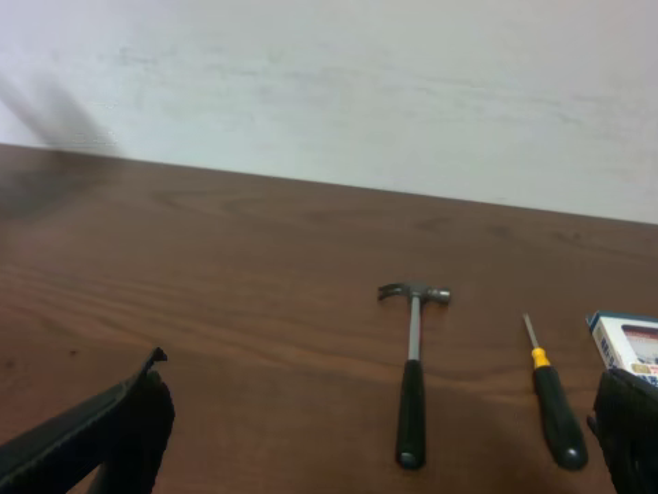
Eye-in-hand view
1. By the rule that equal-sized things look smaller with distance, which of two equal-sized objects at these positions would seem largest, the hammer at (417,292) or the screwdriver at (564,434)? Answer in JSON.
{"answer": "the screwdriver"}
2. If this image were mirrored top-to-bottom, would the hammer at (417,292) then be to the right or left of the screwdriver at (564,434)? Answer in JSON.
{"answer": "left"}
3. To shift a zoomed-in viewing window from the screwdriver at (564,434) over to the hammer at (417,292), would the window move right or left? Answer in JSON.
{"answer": "left"}
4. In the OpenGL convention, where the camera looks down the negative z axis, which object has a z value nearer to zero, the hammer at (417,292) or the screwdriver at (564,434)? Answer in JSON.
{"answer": "the screwdriver"}
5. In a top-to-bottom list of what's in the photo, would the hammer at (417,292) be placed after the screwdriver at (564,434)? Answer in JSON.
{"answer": "no"}
